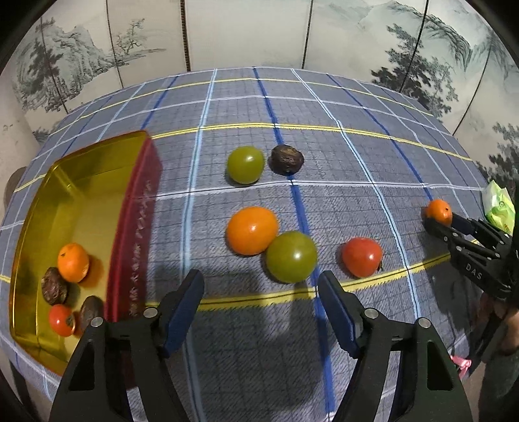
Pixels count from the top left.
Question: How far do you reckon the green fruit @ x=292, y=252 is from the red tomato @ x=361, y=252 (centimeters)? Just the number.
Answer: 5.6

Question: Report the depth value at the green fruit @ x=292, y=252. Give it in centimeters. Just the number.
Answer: 12.7

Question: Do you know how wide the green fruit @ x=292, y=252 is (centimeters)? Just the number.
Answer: 3.5

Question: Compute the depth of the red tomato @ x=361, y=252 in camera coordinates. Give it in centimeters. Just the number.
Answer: 13.6

